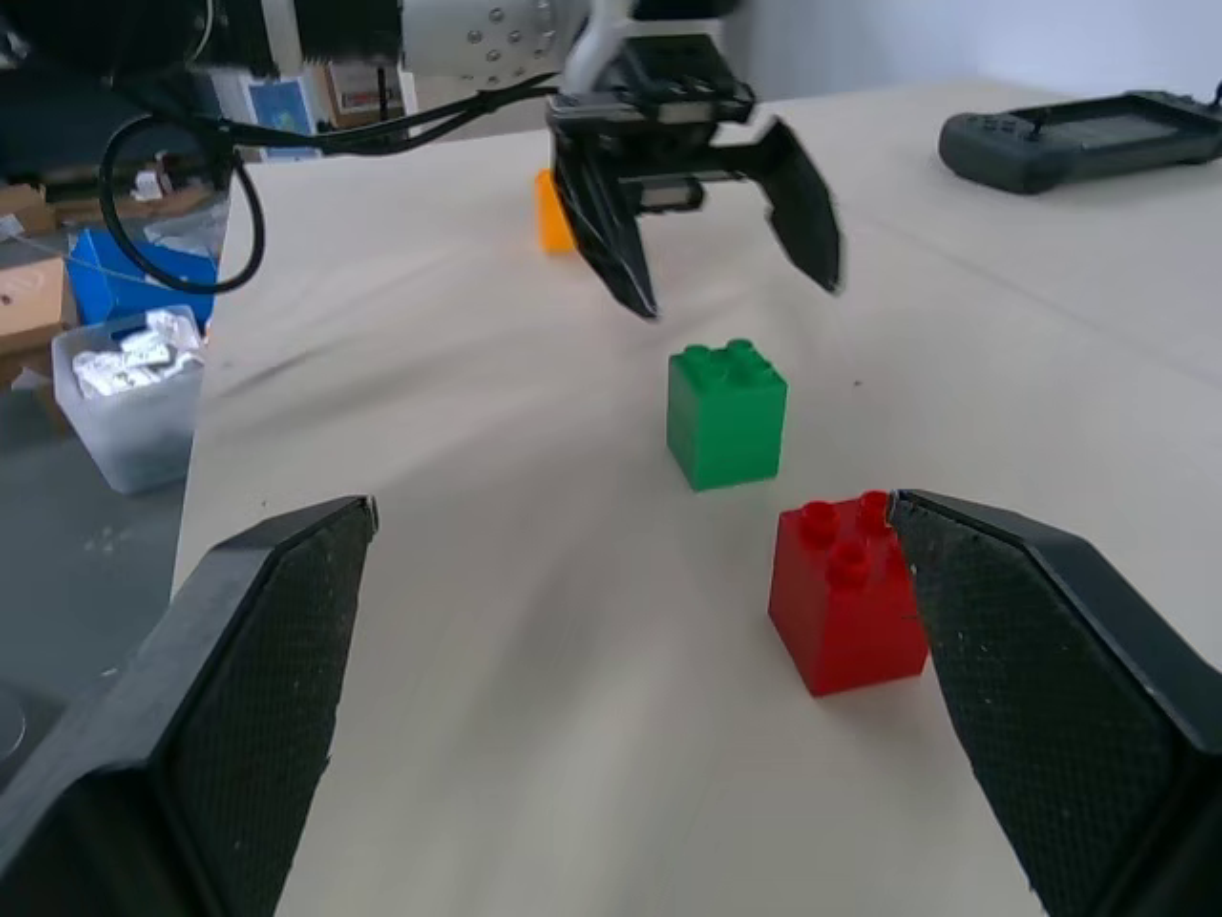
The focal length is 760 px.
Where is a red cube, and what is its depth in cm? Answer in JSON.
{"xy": [842, 606], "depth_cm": 16.7}
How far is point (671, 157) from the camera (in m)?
0.29
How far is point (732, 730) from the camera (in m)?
0.18
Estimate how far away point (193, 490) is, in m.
0.28
